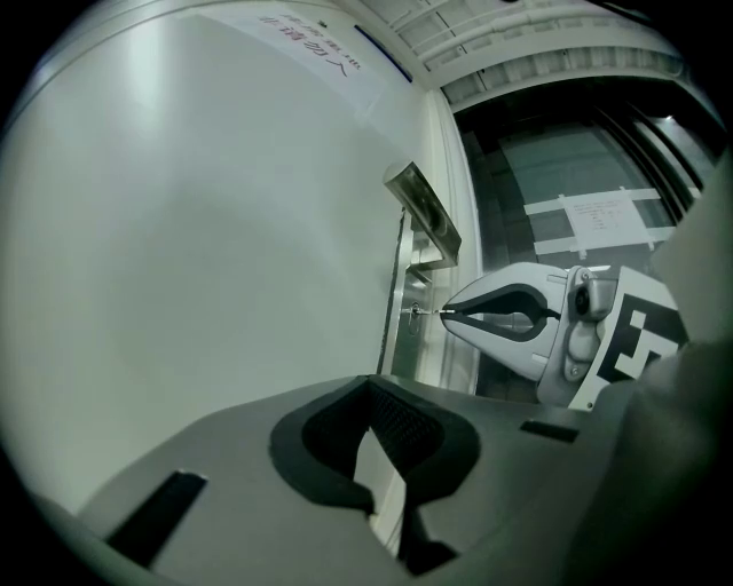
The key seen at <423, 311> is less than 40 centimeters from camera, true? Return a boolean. True
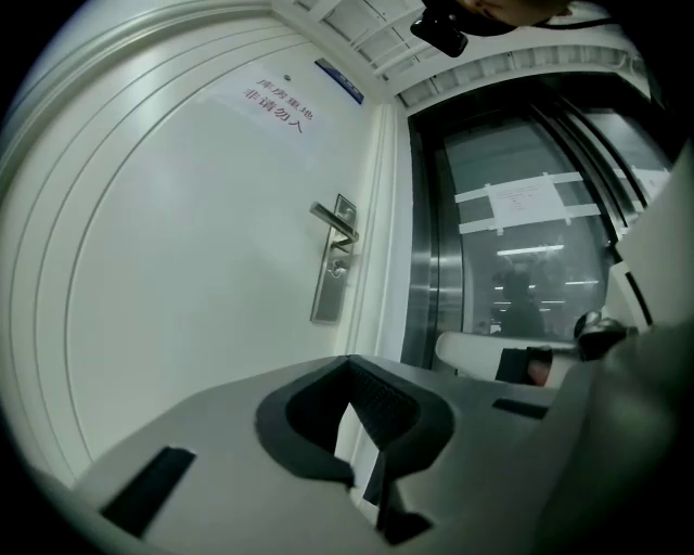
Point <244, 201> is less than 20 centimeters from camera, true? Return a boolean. False
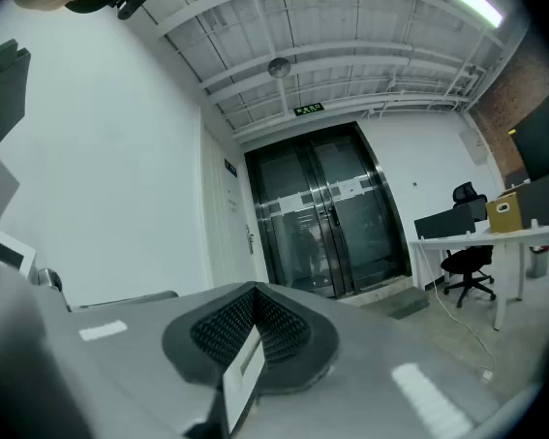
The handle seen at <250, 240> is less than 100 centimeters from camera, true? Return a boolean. False
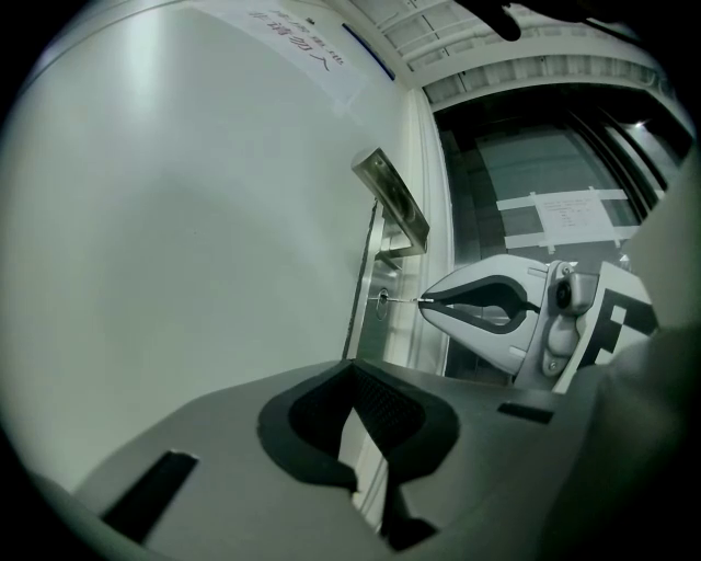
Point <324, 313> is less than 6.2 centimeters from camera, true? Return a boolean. False
